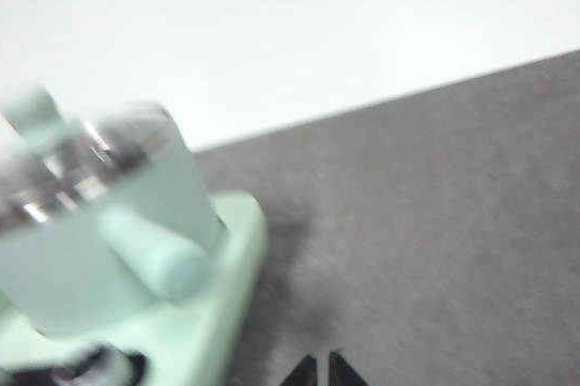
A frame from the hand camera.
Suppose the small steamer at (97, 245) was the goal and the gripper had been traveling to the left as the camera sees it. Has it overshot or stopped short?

stopped short

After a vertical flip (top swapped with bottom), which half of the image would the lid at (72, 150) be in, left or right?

left

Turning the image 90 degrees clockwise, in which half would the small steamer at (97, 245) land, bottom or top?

top

